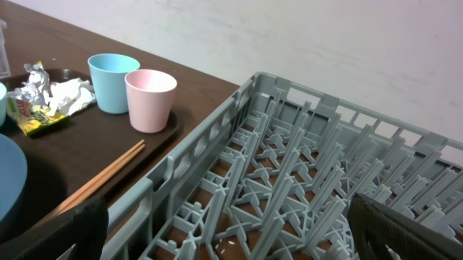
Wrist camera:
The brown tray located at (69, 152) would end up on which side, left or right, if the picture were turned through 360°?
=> left
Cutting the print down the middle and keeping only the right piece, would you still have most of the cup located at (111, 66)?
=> no
